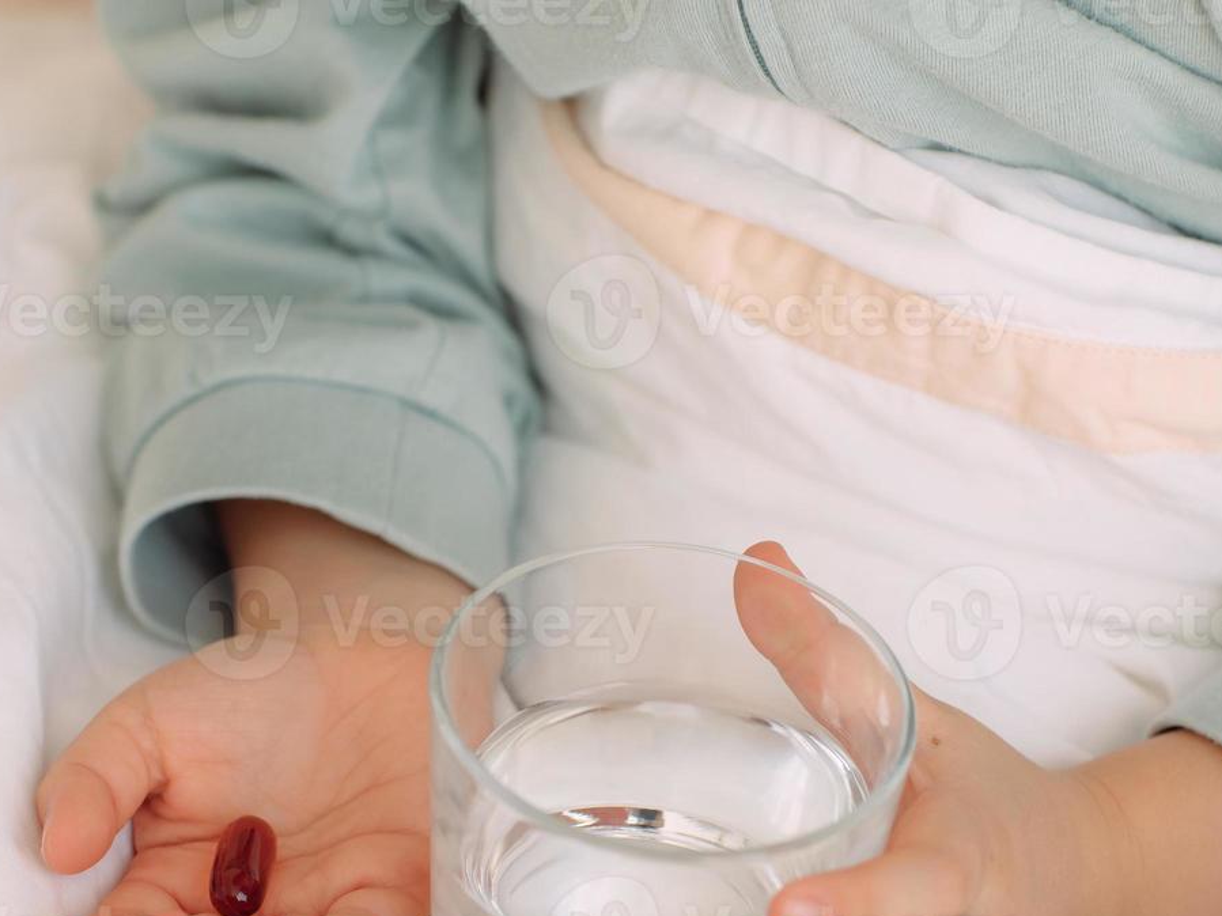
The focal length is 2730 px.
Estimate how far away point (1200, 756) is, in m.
0.511
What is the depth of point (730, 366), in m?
0.552
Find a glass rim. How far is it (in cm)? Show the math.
Location: (640, 846)
Edge pixels: (428, 673), (915, 741)
Size in the image = √((915 − 428)² + (741 − 673)²) = 492 px
Real size ≈ 7.5 cm
Distance = focal length × real size / size in the image = 2730 × 7.5 / 492 = 41.6 cm
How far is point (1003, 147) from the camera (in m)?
0.535
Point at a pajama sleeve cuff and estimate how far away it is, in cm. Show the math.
Location: (302, 470)
Edge pixels: (127, 502), (494, 470)
Size in the image = √((494 − 127)² + (502 − 470)²) = 368 px
Real size ≈ 7.4 cm
Distance = focal length × real size / size in the image = 2730 × 7.4 / 368 = 54.9 cm
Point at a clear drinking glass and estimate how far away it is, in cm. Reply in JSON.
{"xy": [647, 809], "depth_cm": 46.7}
